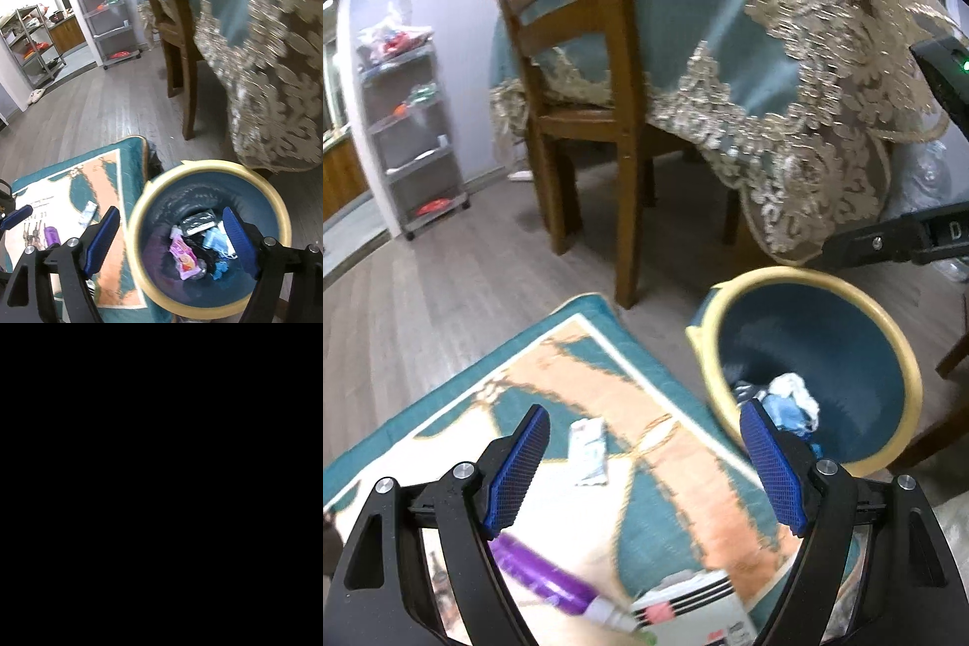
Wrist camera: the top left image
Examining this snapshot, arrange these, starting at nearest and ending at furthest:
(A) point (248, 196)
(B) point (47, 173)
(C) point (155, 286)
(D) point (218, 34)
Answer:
(D) point (218, 34)
(C) point (155, 286)
(A) point (248, 196)
(B) point (47, 173)

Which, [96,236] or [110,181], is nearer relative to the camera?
[96,236]

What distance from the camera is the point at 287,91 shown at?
104 mm

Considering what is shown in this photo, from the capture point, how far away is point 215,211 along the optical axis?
0.420m

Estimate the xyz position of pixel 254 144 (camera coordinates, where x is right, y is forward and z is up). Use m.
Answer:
(0.122, 0.192, 0.024)

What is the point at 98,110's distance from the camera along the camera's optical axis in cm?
90.4

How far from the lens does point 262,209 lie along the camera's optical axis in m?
0.251

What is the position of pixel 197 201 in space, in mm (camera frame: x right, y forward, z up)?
(90, 393, -97)

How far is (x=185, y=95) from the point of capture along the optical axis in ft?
1.595

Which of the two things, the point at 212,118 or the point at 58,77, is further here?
the point at 58,77

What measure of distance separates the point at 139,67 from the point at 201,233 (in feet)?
3.863

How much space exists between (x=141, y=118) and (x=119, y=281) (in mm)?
683

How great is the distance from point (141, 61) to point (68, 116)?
71.9cm

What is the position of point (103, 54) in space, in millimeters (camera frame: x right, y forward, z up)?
(-548, 1235, 988)

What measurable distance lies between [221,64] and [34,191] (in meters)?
0.549

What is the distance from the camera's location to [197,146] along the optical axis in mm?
622

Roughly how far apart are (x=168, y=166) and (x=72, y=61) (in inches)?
98.28

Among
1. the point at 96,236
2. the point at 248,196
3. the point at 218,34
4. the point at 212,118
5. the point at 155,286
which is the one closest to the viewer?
the point at 96,236

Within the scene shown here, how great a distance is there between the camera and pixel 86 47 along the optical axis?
2.274m

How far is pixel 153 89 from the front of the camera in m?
0.888

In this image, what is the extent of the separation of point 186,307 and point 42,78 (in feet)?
8.393

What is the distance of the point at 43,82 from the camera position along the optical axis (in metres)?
1.641

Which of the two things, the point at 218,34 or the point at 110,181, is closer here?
the point at 218,34
